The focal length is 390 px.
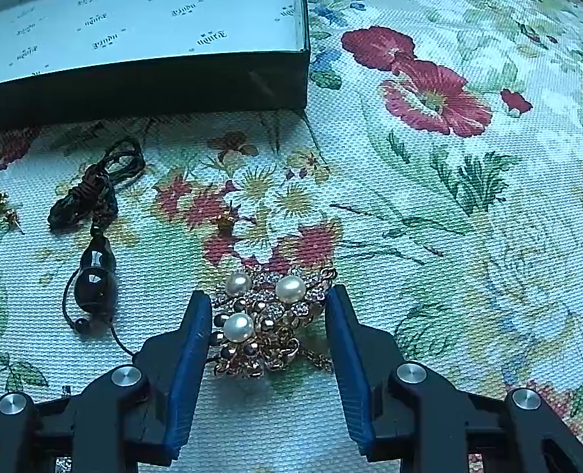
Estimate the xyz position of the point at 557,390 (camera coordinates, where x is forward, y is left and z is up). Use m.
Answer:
(0.117, -0.103, -0.062)

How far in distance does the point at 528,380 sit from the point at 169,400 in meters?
0.125

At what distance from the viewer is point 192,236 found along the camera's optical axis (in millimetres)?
150

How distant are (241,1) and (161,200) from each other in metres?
0.169

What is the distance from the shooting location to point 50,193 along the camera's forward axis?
0.160 meters

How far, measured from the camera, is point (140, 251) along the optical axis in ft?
0.482

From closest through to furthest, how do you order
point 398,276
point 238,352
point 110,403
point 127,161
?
point 110,403
point 238,352
point 398,276
point 127,161

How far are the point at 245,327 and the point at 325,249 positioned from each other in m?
0.046

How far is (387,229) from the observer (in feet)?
0.500

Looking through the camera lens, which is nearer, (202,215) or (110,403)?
(110,403)

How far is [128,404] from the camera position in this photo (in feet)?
0.234

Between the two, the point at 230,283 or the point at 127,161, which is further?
the point at 127,161

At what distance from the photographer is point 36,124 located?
181 mm

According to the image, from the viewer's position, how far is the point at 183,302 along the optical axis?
0.450 feet

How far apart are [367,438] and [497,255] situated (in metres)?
0.108

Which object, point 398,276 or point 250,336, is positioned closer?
point 250,336

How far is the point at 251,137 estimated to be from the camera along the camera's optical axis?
0.175m

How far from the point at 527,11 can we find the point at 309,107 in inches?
9.62

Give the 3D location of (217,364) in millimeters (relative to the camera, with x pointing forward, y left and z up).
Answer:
(124, 24, -43)

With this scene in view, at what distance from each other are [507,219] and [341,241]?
7.7cm

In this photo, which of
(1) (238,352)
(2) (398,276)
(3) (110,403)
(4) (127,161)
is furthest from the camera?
(4) (127,161)

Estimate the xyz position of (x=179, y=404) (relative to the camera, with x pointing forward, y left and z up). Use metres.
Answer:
(0.076, 0.023, -0.036)

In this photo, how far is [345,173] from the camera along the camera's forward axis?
165mm
